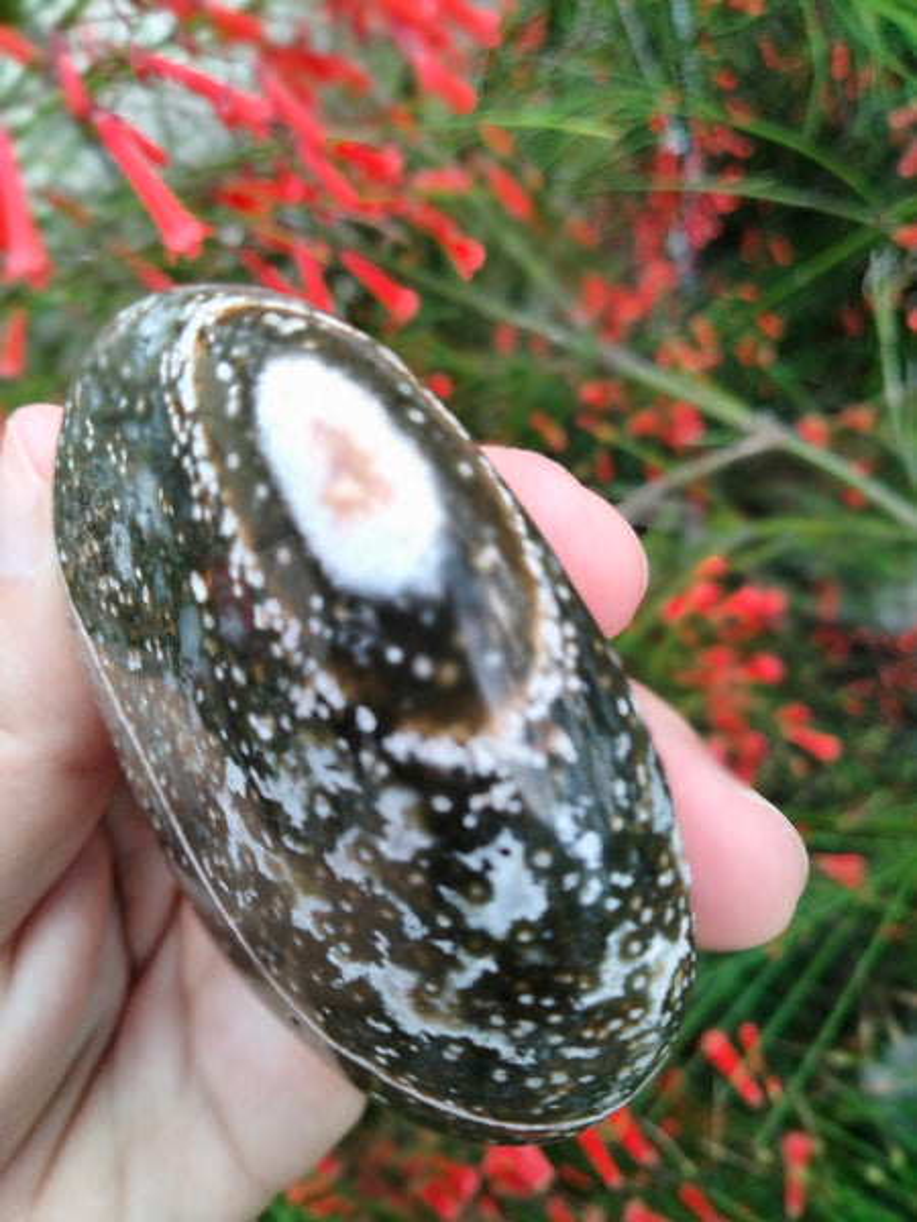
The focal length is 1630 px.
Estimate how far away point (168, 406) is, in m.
0.143
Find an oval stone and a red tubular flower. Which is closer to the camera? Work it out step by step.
Oval stone: pixel (367, 713), depth ≈ 13.4 cm
Red tubular flower: pixel (151, 188), depth ≈ 18.9 cm
Comparison: 13.4 < 18.9
Answer: oval stone
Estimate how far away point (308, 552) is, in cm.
13.3
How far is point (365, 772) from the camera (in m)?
0.136
